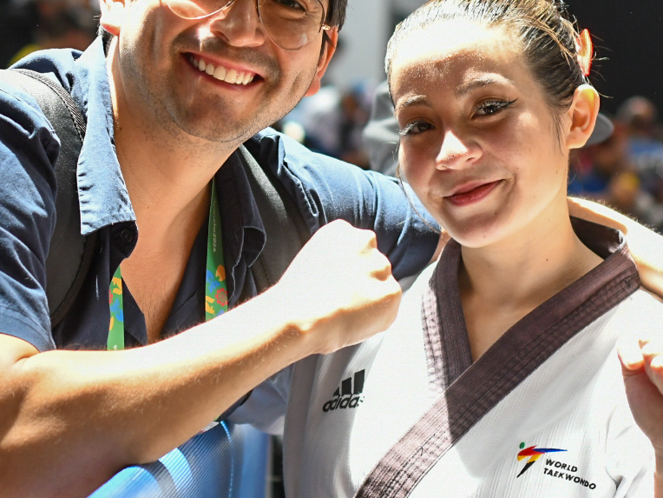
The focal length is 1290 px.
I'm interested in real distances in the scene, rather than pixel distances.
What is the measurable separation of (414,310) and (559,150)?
0.91ft

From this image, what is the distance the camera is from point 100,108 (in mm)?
1441

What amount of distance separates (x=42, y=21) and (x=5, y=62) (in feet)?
1.12

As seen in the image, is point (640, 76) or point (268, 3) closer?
point (268, 3)

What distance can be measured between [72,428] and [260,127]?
557 millimetres

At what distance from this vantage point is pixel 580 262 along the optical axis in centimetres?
164

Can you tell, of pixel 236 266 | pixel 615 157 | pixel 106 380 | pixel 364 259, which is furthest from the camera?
pixel 615 157

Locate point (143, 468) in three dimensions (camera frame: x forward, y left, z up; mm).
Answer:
(1101, 160, -188)

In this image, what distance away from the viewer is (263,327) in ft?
4.03

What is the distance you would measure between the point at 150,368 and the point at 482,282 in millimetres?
612

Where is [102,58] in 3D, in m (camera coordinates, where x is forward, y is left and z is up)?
(1.52, 0.27, 0.23)

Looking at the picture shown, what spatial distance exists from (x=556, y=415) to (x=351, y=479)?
249 mm

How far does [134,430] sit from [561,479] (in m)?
0.53

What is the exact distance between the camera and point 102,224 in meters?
1.36

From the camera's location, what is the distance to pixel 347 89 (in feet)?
28.5

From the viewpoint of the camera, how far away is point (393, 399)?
1602mm

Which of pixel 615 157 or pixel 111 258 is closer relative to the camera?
pixel 111 258

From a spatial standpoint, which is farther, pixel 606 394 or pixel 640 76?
pixel 640 76

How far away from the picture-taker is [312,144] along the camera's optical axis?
6.95m

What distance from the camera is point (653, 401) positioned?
1.30m

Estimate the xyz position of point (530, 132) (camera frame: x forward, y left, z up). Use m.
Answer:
(1.54, -0.23, 0.14)

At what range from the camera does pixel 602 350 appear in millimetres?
1525

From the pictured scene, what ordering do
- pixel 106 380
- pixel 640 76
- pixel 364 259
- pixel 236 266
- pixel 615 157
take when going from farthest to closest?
1. pixel 640 76
2. pixel 615 157
3. pixel 236 266
4. pixel 364 259
5. pixel 106 380
